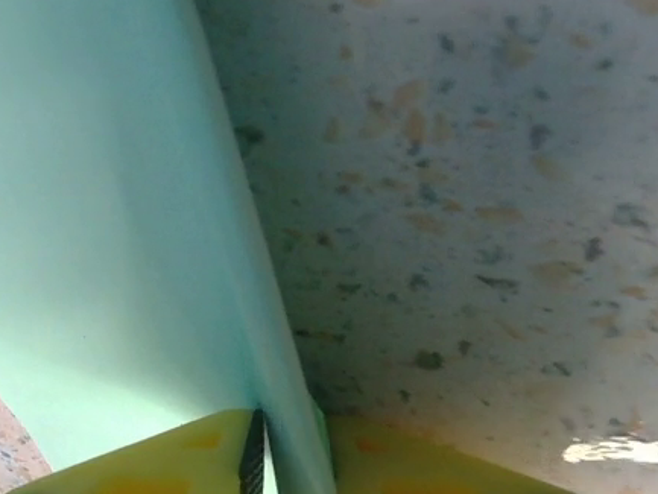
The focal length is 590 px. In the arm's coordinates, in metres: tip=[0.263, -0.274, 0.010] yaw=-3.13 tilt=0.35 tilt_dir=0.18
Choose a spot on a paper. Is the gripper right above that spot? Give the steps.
Paper: at (25, 160)
Where the gripper would land: (289, 437)
Offset right in the picture ≈ -0.042 m
Offset up in the picture ≈ 0.041 m
Picture right, in the arm's axes = (cos(yaw), sin(yaw)) = (cos(-3.13), sin(-3.13)) = (-1.000, -0.012)
Picture up, in the arm's axes = (-sin(yaw), cos(yaw)) = (0.012, -1.000)
Move = offset right * picture right + offset up * picture up = -0.042 * (-1.000, -0.012) + 0.041 * (0.012, -1.000) = (0.042, -0.040) m
New position = tip + move = (0.263, -0.274) + (0.042, -0.040) = (0.305, -0.314) m
Length of the move = sqrt(0.042^2 + (-0.040)^2) = 0.058 m
Lined up (within 0.02 m)? 0.058 >= 0.02, so no
